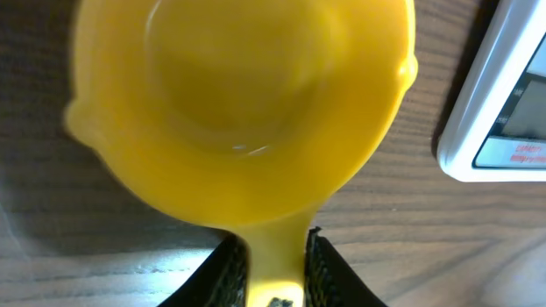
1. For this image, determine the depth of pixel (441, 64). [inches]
4.2 in, roughly.
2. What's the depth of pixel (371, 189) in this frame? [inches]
Approximately 4.6 in.
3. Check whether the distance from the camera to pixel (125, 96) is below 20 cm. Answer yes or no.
Yes.
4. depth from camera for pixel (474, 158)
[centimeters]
It's 10.8 cm away.
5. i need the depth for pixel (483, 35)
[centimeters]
The depth is 10.8 cm.
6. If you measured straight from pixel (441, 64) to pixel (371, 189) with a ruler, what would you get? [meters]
Just about 0.054 m.
